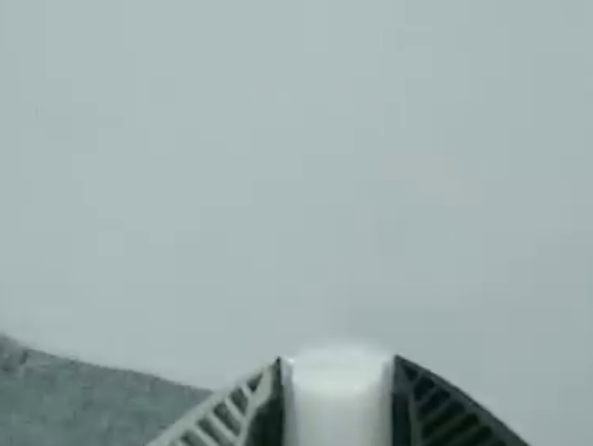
Estimate the camera's range to the surface at (366, 185). Measure in cm. Round it. -> 54 cm.
depth of the surface at (561, 299)
Measure in cm. Round it. -> 57 cm.
Estimate how far the surface at (579, 16) lies from the surface at (366, 185) in the physical scene. Measure in cm. Round it. -> 19 cm.
Camera distance of the surface at (491, 127) (cm)? Round it. -> 52 cm.
How far does the surface at (579, 16) lie from the point of view of this shot (cm)? Round it. -> 48 cm.
distance the surface at (481, 55) and the surface at (353, 239)
Measure in cm. Round it. -> 17 cm.
What's the depth to the surface at (353, 239) (cm)? Round it. -> 56 cm.
